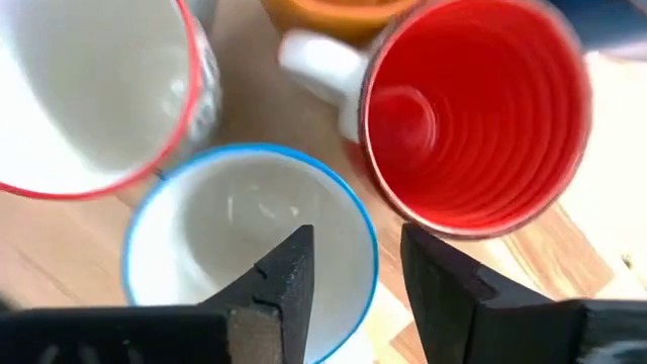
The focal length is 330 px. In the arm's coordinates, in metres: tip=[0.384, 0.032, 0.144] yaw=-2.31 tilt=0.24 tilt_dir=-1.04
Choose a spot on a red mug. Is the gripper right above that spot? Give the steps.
Red mug: pixel (443, 114)
Spot straight below the gripper: (328, 180)
Offset right in the image ≈ 0.065 m
Offset up in the image ≈ 0.047 m
Image right, in the arm's axes = (cos(yaw), sin(yaw)) = (cos(-2.31), sin(-2.31)) = (-0.674, -0.739)
Image up, in the arm's axes = (-sin(yaw), cos(yaw)) = (0.739, -0.674)
Move = offset right · image right + offset up · image up = 0.065 · (-0.674, -0.739) + 0.047 · (0.739, -0.674) = (-0.009, -0.080) m
Goal = tip + move = (0.384, 0.032) + (-0.009, -0.080) = (0.375, -0.048) m
Distance to move = √((-0.009)² + (-0.080)²) = 0.081 m
Lined up (within 0.02 m)? 0.081 ≥ 0.02, so no
